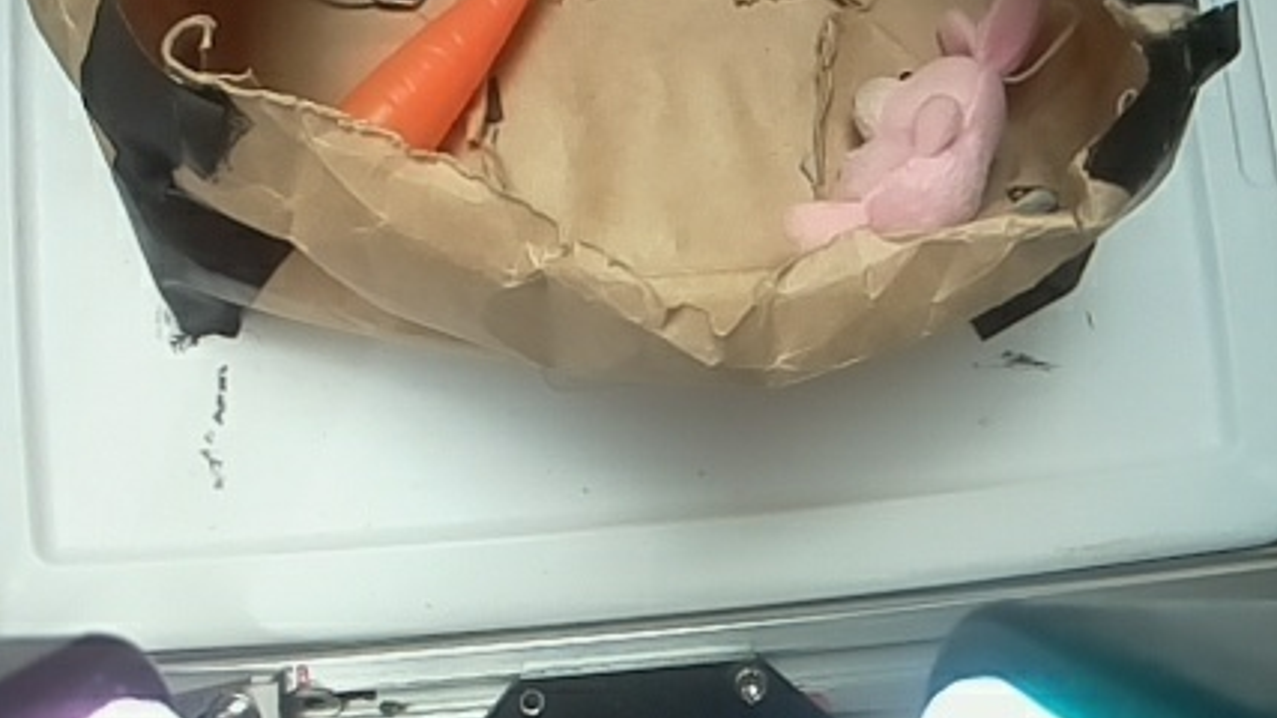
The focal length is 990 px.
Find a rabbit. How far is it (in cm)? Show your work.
Pixel: (913, 178)
Opposite edges: (870, 80), (995, 151)
Size in pixels = √((995 − 870)² + (151 − 80)²) = 144 px
Actual size ≈ 4.0 cm
Distance from the camera = focal length × actual size ÷ size in pixels = 990 × 4.0 ÷ 144 = 27.5 cm
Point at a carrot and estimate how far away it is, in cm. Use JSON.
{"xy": [435, 73], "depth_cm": 27.5}
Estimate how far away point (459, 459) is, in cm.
29.1
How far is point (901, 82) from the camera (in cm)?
27.3
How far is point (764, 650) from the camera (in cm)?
28.5
